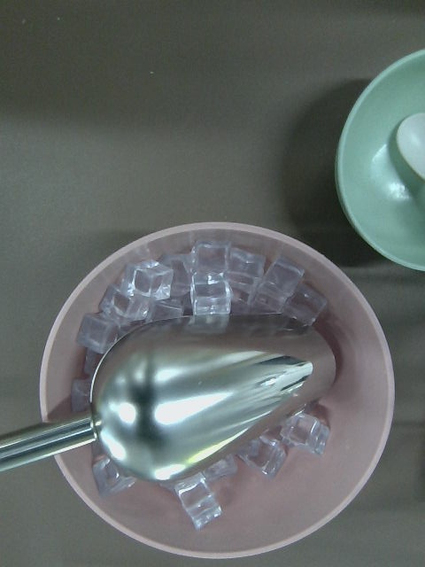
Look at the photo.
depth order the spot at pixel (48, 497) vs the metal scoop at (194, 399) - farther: spot at pixel (48, 497)
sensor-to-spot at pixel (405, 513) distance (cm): 34.9
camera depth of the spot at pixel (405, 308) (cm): 32.4
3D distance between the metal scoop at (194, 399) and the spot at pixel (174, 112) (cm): 20.4
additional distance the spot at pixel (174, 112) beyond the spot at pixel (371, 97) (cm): 4.1
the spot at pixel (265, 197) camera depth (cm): 31.0
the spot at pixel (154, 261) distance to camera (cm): 25.3
